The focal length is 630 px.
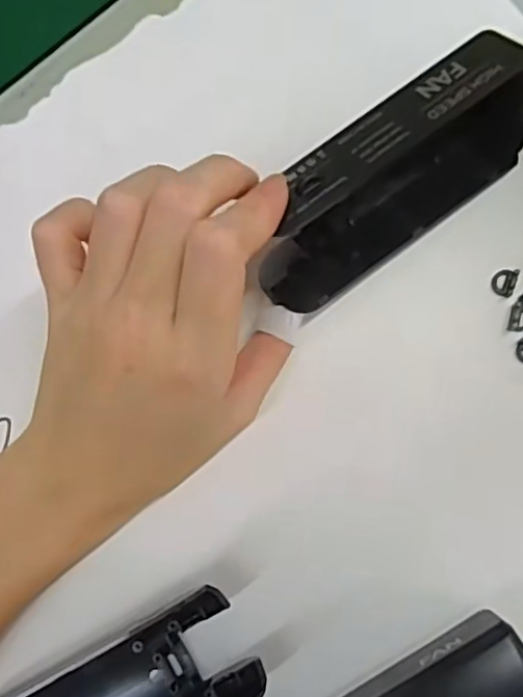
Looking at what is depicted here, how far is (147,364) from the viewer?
19.0 cm

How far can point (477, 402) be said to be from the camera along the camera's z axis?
241 millimetres

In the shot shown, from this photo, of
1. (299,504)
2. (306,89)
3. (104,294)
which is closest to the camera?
(104,294)

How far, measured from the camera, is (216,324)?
18.5cm

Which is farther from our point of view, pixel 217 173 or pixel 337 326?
pixel 337 326

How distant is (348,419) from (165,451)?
0.244 ft

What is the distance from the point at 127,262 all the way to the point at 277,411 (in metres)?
0.088

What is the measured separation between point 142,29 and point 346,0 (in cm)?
8.5

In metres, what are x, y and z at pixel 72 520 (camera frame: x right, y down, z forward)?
(-0.065, 0.060, 0.213)

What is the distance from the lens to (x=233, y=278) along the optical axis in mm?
182

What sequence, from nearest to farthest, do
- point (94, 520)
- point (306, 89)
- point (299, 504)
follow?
1. point (94, 520)
2. point (299, 504)
3. point (306, 89)

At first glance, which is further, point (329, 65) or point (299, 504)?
point (329, 65)

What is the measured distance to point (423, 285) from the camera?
0.822 ft

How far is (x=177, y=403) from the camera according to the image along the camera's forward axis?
7.66 inches

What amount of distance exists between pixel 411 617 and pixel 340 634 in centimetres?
2.8

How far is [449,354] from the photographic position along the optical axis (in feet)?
0.804

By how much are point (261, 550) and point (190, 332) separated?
0.098 m

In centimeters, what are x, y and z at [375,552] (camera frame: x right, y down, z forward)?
(4.4, 8.0, 23.7)

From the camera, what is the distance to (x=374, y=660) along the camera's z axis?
0.745 feet

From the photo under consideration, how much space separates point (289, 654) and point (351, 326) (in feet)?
0.420

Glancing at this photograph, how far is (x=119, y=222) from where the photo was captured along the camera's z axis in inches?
7.33

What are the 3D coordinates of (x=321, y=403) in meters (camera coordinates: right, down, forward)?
(0.024, 0.023, 0.246)

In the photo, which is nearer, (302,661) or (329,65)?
(302,661)
